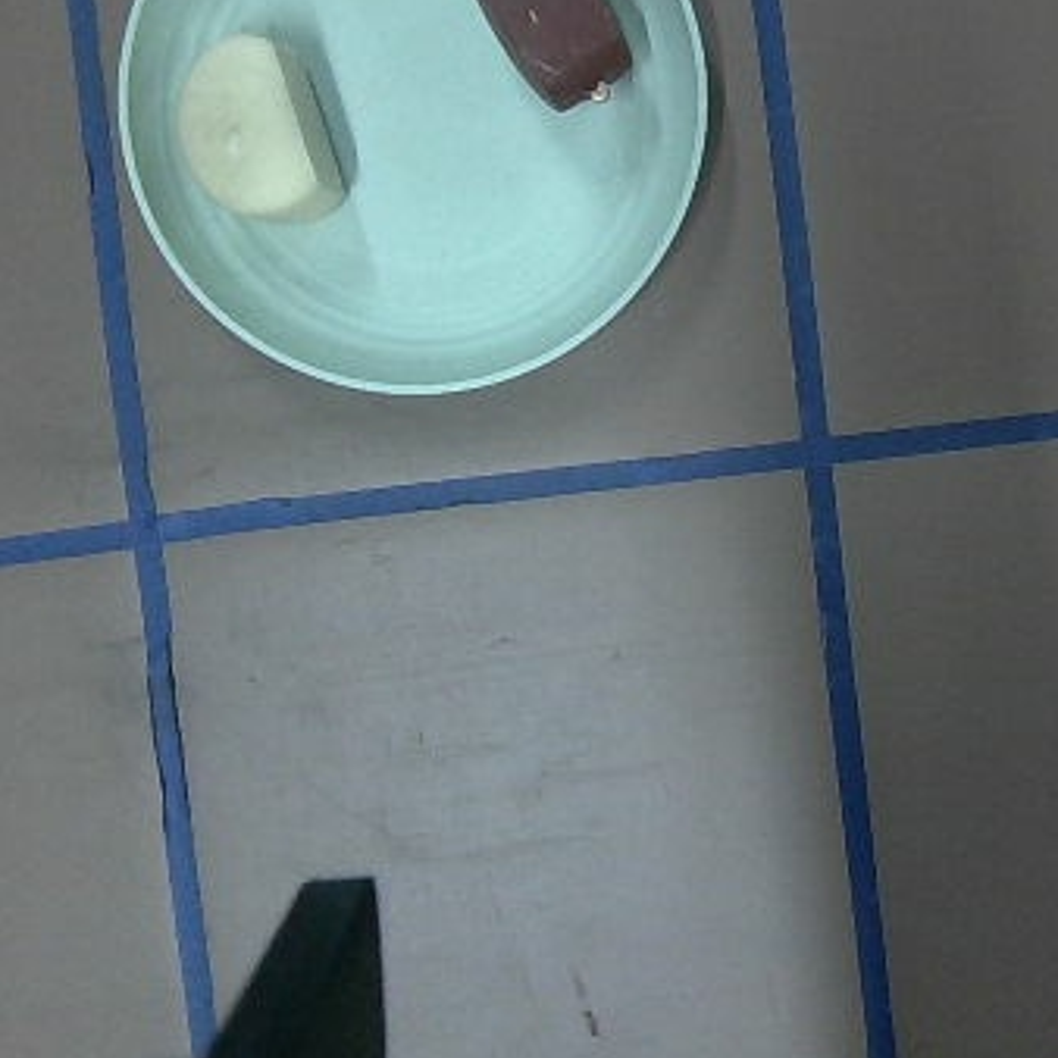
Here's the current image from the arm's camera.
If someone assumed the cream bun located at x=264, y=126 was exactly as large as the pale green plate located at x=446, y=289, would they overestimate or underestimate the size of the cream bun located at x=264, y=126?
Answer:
overestimate
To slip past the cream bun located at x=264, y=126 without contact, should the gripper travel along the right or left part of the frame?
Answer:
right
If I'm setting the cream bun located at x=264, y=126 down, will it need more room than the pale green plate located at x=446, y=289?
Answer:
no
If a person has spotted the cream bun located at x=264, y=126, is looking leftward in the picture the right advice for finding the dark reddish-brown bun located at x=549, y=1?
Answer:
no
